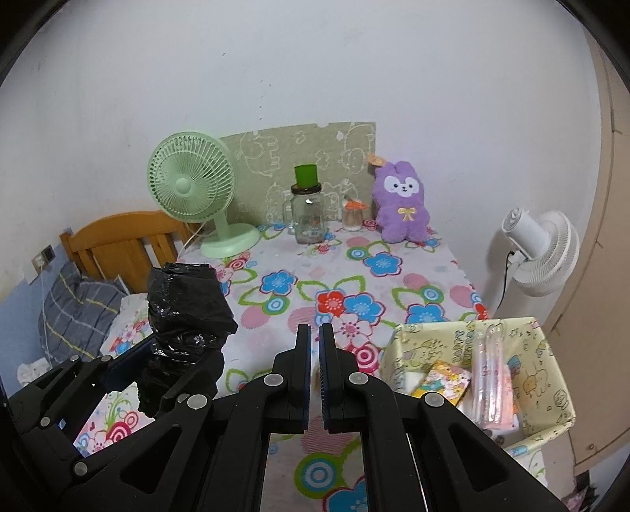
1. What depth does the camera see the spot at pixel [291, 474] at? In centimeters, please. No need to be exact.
19 cm, roughly.
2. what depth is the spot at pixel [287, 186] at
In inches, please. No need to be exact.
Maybe 26 in.
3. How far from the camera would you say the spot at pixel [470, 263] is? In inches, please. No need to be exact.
Looks like 29 in.
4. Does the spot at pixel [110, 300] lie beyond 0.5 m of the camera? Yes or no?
yes
